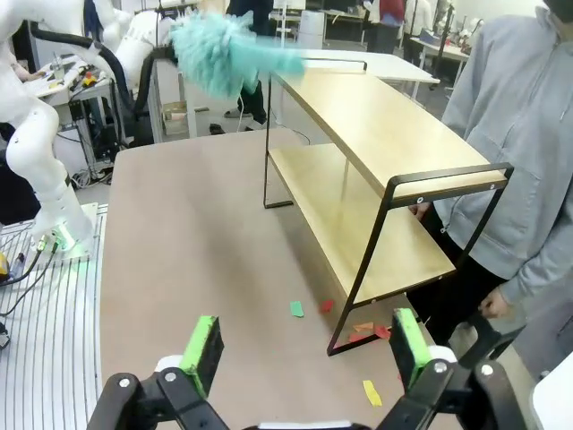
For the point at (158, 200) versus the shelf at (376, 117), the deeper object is the point at (158, 200).
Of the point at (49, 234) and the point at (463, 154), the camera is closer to the point at (463, 154).
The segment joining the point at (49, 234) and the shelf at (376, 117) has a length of 34.8 inches.
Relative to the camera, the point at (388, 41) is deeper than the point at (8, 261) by 123.1 inches.
